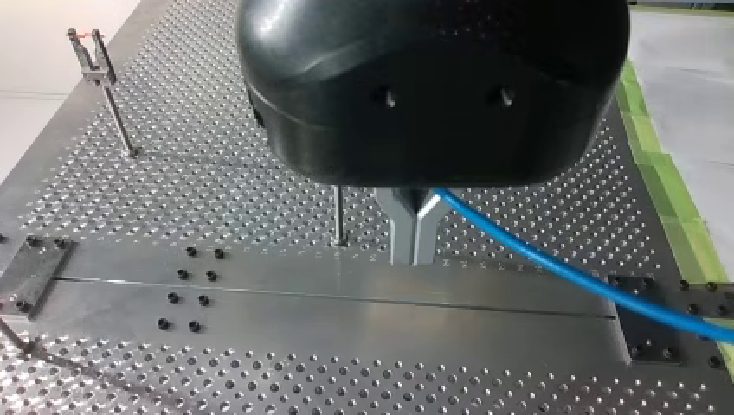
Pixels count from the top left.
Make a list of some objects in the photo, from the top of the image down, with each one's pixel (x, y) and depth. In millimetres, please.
- metal post: [128, 147]; 669 mm
- metal post: [340, 239]; 586 mm
- flat metal plate: [203, 274]; 553 mm
- flat metal plate: [25, 284]; 533 mm

